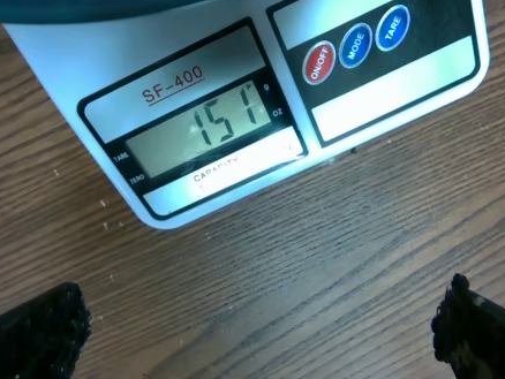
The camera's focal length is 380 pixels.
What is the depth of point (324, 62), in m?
0.135
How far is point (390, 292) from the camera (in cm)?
19.4
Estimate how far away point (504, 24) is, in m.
0.154
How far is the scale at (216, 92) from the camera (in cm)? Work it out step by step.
True size ≈ 15.5 cm
Edge pixels: (73, 129), (487, 46)
Size in pixels = √((487 - 73)² + (129 - 46)²) = 422 px
Depth = focal length × true size / size in pixels = 380 × 15.5 / 422 = 14.0 cm
